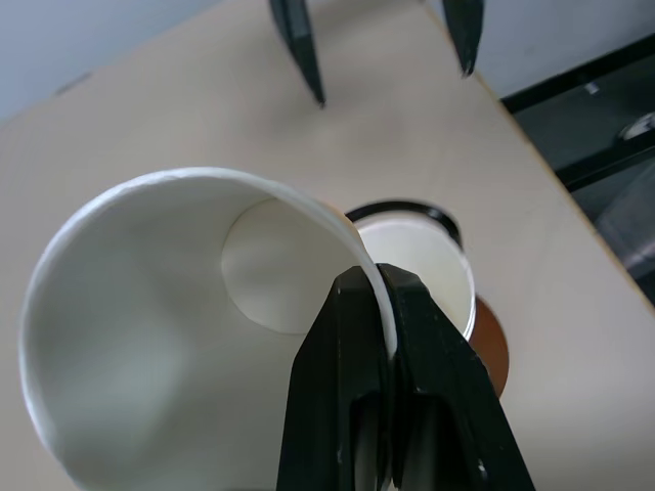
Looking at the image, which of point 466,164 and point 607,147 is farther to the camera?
point 607,147

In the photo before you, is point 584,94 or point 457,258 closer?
point 457,258

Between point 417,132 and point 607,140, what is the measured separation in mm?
877

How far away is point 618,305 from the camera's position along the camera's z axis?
0.248m

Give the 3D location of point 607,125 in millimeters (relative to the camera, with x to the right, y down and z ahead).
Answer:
(689, -302, 977)

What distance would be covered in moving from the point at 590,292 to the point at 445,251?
141 mm

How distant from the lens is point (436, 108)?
13.84 inches

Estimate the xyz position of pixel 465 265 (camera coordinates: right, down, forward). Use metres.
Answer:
(0.060, 0.008, 0.174)

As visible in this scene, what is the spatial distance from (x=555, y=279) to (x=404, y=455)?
24.6 centimetres

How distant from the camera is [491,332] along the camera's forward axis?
0.257 m

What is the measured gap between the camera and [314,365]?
0.204ft

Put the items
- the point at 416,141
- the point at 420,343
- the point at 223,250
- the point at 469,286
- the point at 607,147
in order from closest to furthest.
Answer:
the point at 420,343, the point at 223,250, the point at 469,286, the point at 416,141, the point at 607,147

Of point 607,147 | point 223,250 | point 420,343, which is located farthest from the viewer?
point 607,147

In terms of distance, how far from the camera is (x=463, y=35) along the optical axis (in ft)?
0.525

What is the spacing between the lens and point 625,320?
0.798 feet

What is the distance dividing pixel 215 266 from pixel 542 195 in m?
0.256

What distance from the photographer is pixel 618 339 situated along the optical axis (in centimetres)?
24.1

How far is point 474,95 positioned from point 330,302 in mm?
332

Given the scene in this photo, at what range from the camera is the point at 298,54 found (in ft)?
0.527

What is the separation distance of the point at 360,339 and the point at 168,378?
6.0 centimetres

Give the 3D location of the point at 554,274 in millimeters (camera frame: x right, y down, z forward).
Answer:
(152, 18, 267)

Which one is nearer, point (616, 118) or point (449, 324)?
point (449, 324)

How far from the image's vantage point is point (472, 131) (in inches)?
13.05
